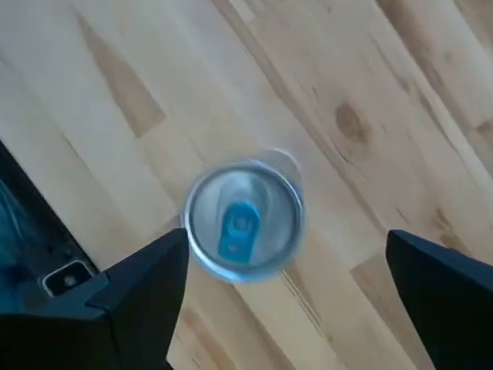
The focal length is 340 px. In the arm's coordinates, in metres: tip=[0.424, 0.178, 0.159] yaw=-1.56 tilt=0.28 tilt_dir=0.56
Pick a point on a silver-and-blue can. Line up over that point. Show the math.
Silver-and-blue can: pixel (242, 218)
Going straight down, the gripper lands at: (300, 222)
Gap right in the picture ≈ -0.025 m
Gap up in the picture ≈ 0.001 m
Picture right, in the arm's axes = (cos(yaw), sin(yaw)) = (cos(-1.56), sin(-1.56)) = (0.011, -1.000)
Picture up, in the arm's axes = (-sin(yaw), cos(yaw)) = (1.000, 0.011)
Move = gap right × picture right + gap up × picture up = -0.025 × (0.011, -1.000) + 0.001 × (1.000, 0.011) = (0.001, 0.025) m
Goal = tip + move = (0.424, 0.178) + (0.001, 0.025) = (0.425, 0.203) m
Length of the move = √(0.001² + 0.025²) = 0.025 m
Lined up before the move (within 0.02 m)? 0.025 ≥ 0.02, so no
